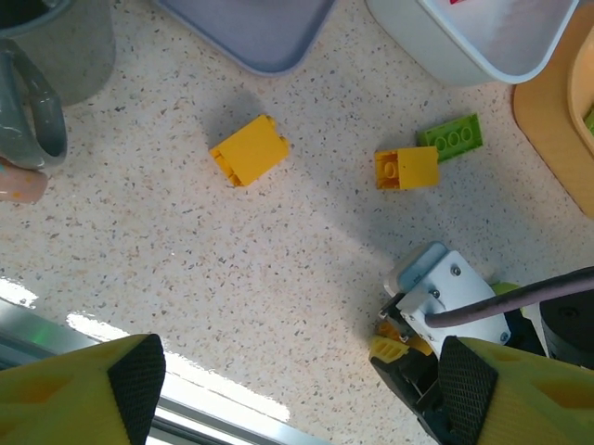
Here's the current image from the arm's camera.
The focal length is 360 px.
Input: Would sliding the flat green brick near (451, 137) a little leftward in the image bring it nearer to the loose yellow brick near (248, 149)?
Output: yes
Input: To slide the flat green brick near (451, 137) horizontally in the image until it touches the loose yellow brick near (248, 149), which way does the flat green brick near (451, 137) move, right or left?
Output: left
